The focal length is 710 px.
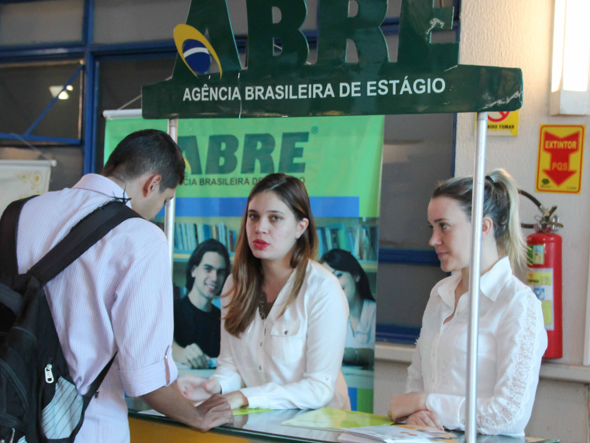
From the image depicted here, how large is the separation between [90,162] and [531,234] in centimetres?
292

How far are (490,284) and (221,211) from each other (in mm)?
1773

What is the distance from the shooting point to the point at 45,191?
4.27m

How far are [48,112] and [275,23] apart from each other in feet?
11.4

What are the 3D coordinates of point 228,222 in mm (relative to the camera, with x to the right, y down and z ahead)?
(-325, 4, 3474)

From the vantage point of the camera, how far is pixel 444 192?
6.81 ft

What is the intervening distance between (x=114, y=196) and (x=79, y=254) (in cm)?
21

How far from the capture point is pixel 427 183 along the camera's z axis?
397 cm

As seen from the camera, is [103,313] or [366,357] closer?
[103,313]

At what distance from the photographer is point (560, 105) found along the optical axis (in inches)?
133

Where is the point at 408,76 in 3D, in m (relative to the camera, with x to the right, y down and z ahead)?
(0.28, -0.37, 1.78)

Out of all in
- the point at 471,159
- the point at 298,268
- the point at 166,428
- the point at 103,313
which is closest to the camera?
the point at 103,313

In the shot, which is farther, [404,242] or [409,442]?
[404,242]

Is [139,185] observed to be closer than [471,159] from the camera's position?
Yes

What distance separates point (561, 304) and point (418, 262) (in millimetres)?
814

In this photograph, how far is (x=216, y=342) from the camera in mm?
3554

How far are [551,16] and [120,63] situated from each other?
9.22 ft

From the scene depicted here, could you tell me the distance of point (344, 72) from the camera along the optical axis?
6.11ft

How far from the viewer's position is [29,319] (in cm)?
147

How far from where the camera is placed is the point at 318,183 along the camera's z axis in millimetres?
3241

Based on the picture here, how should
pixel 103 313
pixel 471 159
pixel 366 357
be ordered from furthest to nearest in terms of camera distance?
pixel 471 159 → pixel 366 357 → pixel 103 313

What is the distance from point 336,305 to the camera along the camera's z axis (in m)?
2.31

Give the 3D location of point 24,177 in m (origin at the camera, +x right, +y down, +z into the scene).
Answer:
(-1.64, -0.26, 4.26)
